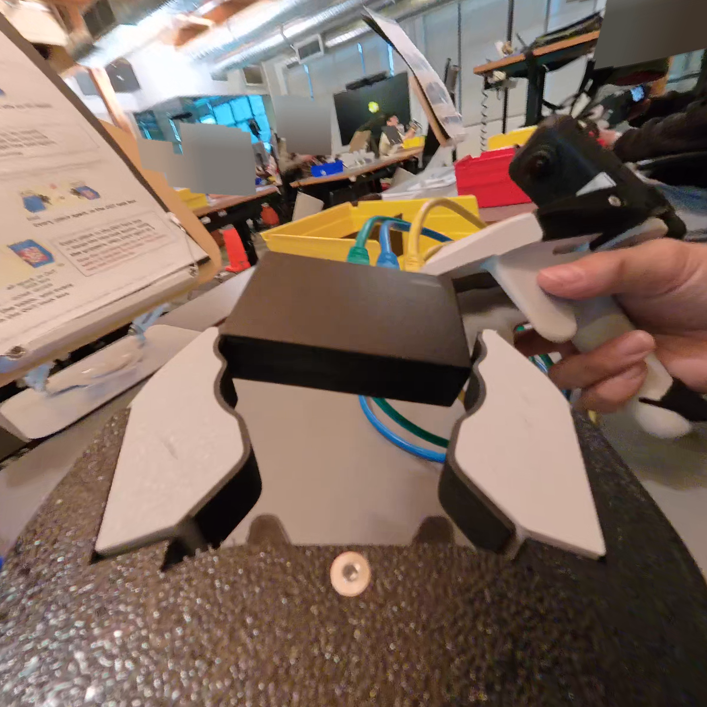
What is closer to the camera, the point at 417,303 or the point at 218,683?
the point at 218,683

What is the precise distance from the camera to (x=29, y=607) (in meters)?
0.049

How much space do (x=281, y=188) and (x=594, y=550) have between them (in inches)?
177.67

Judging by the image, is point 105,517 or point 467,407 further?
point 467,407

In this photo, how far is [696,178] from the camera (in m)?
0.793

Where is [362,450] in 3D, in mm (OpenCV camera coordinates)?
(7, 75, 253)

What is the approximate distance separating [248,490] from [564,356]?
0.638 feet

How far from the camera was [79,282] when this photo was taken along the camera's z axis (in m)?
0.332

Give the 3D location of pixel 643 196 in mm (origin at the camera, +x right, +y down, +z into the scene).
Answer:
(138, -75, 154)

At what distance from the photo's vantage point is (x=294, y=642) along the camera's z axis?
43 millimetres

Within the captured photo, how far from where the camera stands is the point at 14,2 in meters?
3.734

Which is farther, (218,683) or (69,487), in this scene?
(69,487)

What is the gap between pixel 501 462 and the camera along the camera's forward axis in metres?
0.071

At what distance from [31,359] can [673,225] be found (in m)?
0.488

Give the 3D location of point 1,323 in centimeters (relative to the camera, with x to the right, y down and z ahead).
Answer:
(-30.6, -2.7, 28.1)

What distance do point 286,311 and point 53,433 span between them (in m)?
0.396

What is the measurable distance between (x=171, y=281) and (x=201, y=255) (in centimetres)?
7.1

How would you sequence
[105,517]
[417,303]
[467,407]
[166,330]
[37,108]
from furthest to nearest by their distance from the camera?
[166,330] > [37,108] > [417,303] > [467,407] > [105,517]

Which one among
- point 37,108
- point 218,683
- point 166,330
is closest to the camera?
point 218,683

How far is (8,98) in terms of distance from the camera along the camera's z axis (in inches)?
13.59

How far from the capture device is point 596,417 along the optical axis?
9.27 inches

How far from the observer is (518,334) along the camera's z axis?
207 mm

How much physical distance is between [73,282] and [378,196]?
0.788 metres
